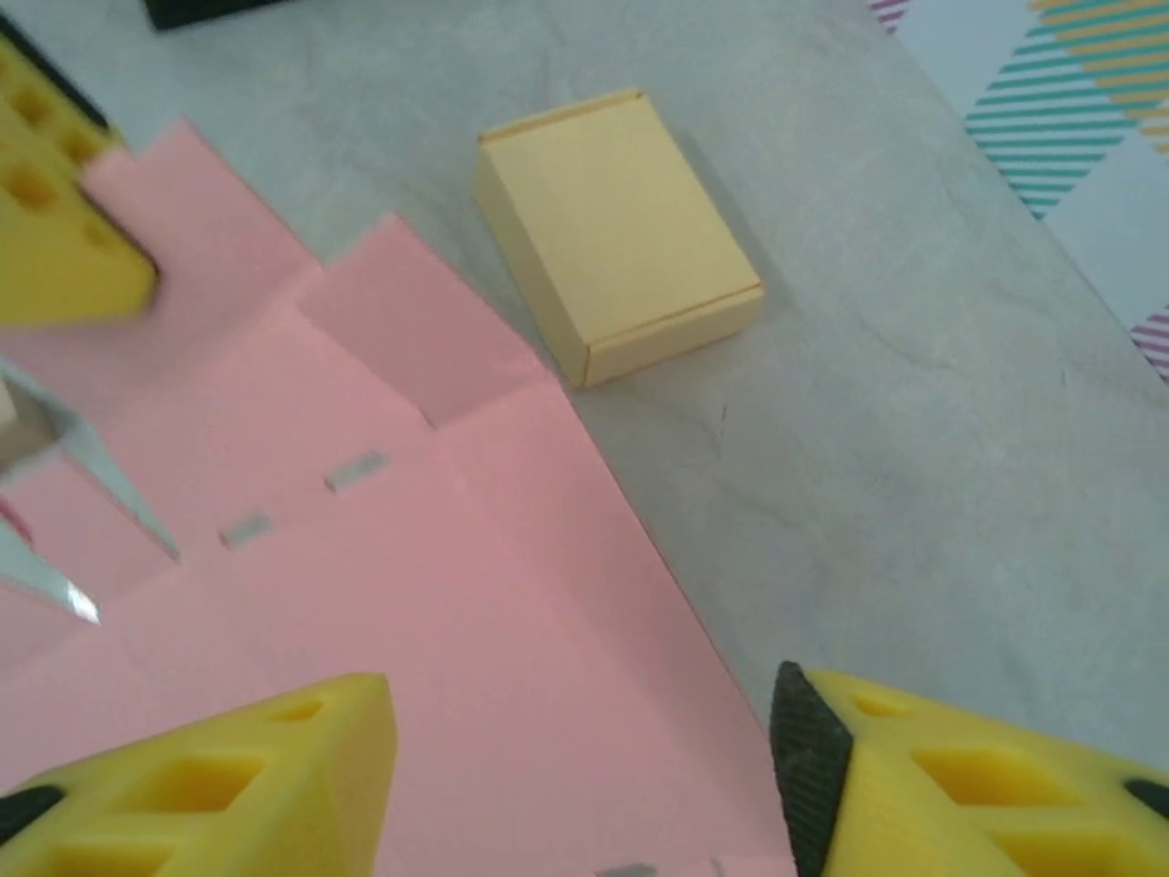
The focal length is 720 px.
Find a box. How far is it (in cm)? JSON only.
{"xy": [631, 269], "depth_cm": 37.4}
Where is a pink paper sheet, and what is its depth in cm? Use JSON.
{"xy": [581, 739], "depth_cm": 19.1}
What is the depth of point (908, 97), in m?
0.490
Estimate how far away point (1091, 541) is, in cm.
37.7
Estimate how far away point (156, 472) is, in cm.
19.8
